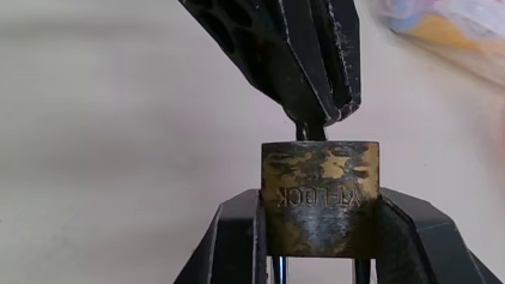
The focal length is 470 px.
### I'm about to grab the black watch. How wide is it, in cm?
This image doesn't seem to have a black watch in it.

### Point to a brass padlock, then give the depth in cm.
[322, 200], 9.6 centimetres

